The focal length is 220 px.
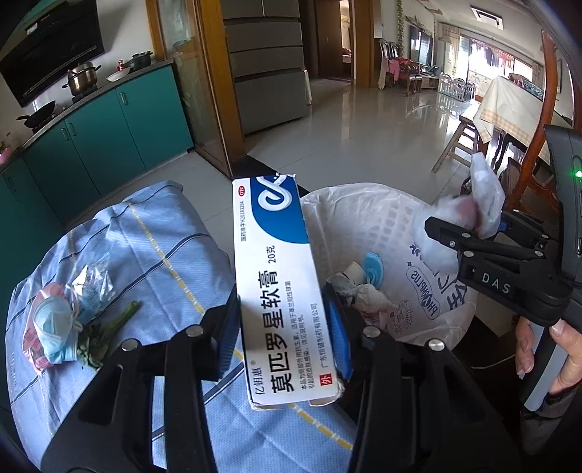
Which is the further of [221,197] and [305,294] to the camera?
[221,197]

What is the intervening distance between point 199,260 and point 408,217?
0.322 m

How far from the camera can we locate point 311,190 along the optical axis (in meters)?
1.151

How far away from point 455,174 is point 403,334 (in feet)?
4.861

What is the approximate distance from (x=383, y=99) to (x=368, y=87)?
954 mm

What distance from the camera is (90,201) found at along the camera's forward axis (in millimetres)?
1224

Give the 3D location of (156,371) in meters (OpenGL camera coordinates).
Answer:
(-0.045, -0.050, -0.060)

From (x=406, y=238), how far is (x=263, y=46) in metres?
1.706

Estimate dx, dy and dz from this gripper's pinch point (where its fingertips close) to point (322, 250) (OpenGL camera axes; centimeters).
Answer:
(7.3, 0.7, -25.9)

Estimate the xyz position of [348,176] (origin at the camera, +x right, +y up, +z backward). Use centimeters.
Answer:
(38.7, 33.5, -122.1)

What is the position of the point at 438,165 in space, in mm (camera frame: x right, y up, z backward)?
(1035, 454, -1158)

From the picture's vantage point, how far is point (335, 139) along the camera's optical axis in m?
1.571

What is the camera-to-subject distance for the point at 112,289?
0.731 ft

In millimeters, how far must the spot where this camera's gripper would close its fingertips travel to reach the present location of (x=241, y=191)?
67

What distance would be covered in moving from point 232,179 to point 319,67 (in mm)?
4138

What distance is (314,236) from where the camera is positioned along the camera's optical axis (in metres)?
0.363

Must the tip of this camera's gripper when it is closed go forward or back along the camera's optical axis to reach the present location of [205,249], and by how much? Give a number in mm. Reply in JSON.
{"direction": "forward", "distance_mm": 131}

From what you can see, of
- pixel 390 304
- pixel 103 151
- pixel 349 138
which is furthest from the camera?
pixel 349 138

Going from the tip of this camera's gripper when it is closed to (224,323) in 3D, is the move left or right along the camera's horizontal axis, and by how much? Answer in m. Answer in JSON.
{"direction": "left", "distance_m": 0.022}

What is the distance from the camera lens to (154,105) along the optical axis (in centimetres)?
119.6

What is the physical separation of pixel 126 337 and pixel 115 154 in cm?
159.5

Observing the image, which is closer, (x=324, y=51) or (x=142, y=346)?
(x=142, y=346)

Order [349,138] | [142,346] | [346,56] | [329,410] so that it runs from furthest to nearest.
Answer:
[346,56] → [349,138] → [329,410] → [142,346]

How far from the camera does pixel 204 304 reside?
0.210 meters

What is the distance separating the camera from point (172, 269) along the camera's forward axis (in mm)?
243

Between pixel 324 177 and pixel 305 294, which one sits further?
pixel 324 177

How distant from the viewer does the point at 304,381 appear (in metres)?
0.079
